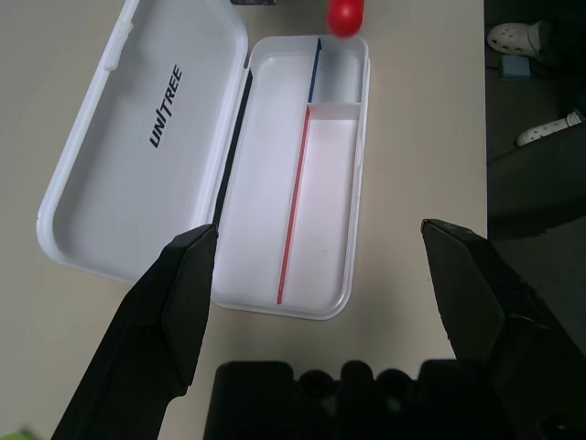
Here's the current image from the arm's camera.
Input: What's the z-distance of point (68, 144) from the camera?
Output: 15.1 centimetres
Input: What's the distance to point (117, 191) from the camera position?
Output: 17.2 centimetres
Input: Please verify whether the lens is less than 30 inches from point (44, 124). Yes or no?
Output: Yes
